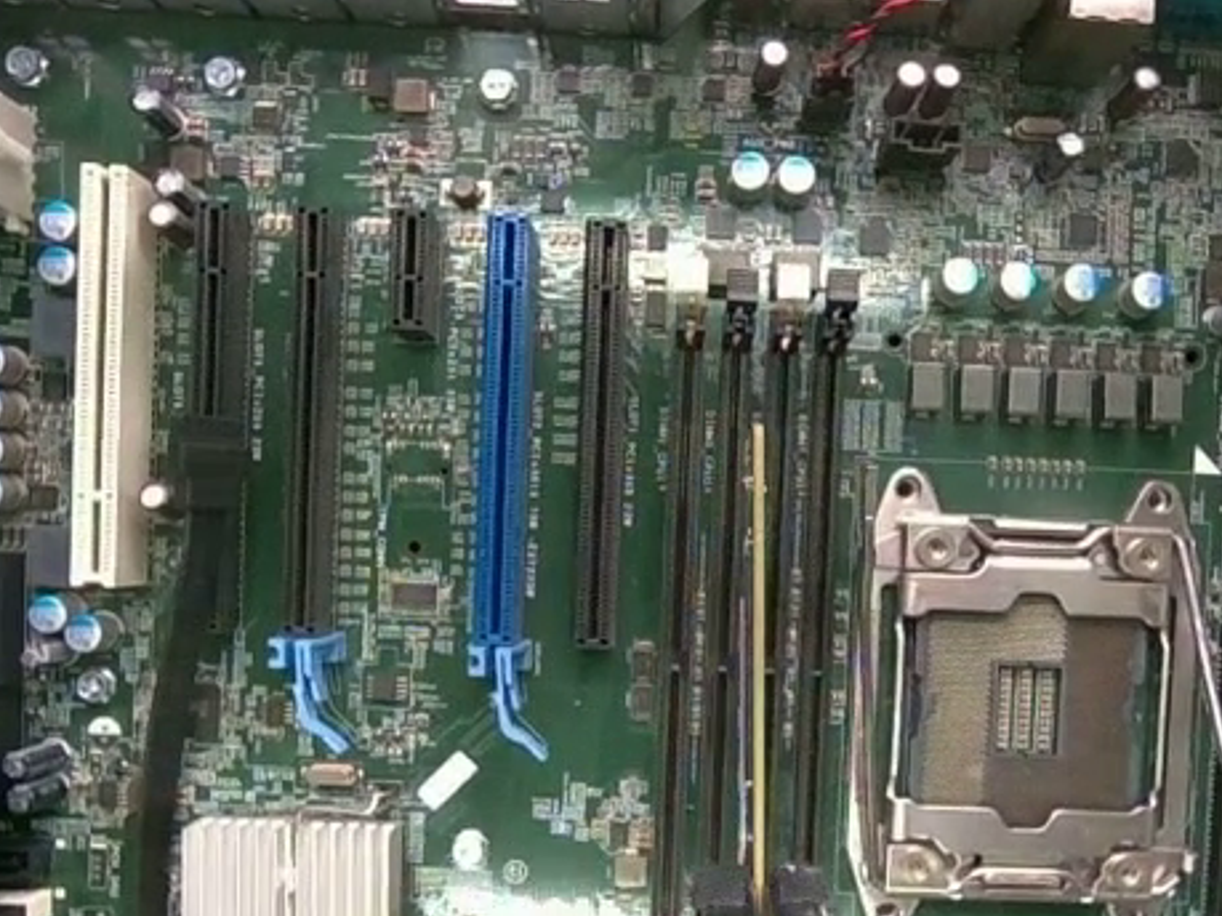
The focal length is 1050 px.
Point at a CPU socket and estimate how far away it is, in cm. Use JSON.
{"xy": [1020, 645], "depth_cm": 22.9}
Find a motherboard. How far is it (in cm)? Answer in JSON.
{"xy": [744, 302], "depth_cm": 20.9}
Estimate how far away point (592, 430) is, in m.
0.225
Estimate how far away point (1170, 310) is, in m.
0.230
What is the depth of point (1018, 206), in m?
0.229
